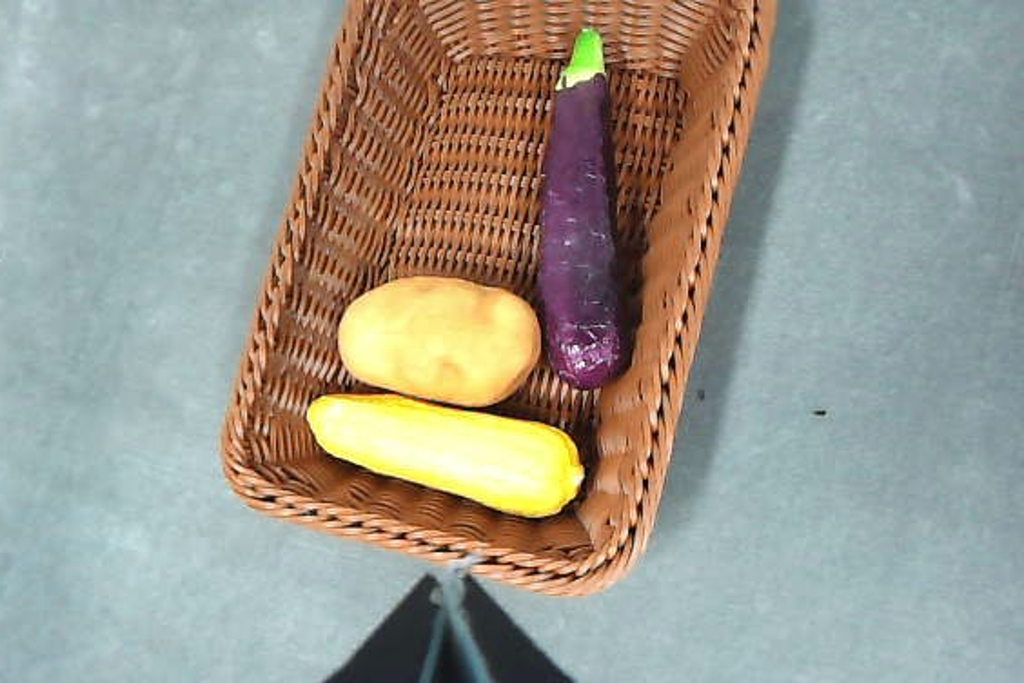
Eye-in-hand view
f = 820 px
### How wide should I open the fingers to get around the eggplant at pixel (581, 227)? [cm]
approx. 3.2 cm

### From this photo, how wide is the corn cob at pixel (445, 453)? [cm]
approx. 3.7 cm

### how long is the eggplant at pixel (581, 227) actually, not in the image
[cm]
approx. 15.5 cm

### Can you tell how far the corn cob at pixel (445, 453) is from the camera? [cm]
approx. 35.7 cm

### How long is the corn cob at pixel (445, 453) please? [cm]
approx. 12.6 cm

